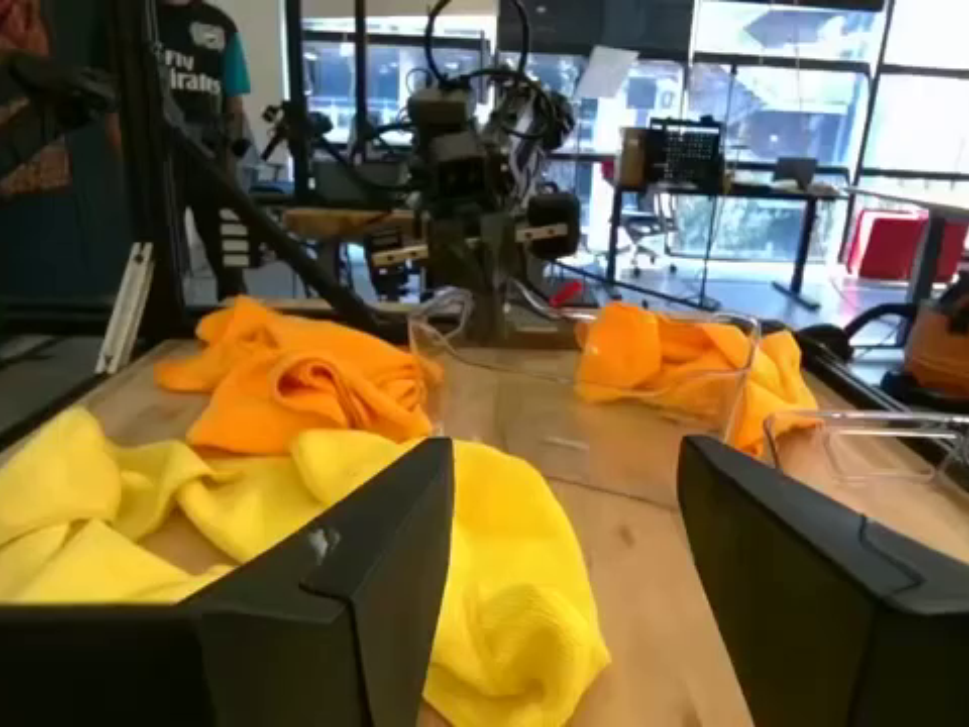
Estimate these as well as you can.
Operator: Please say distance from gripper finger tip until the yellow microfiber towel @ <37, 546>.
(A) 128 mm
(B) 223 mm
(C) 389 mm
Robot: C
